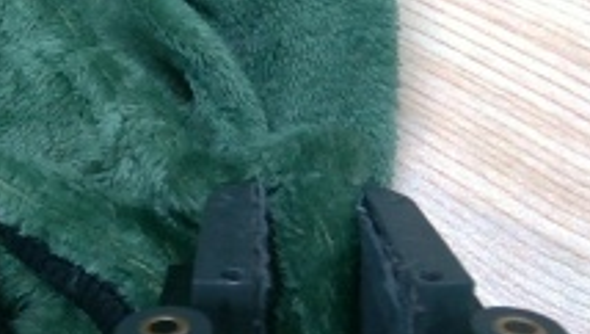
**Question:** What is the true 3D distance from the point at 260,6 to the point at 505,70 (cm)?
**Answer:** I get 5.4 cm.

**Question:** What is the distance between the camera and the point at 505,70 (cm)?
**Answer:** Its depth is about 12.9 cm.

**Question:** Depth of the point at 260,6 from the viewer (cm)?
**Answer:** The camera is 11.1 cm from the point at 260,6.

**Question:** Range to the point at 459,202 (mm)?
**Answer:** I'd say 117 mm.

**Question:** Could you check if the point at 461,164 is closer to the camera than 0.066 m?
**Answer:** no

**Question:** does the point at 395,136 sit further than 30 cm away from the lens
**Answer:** no

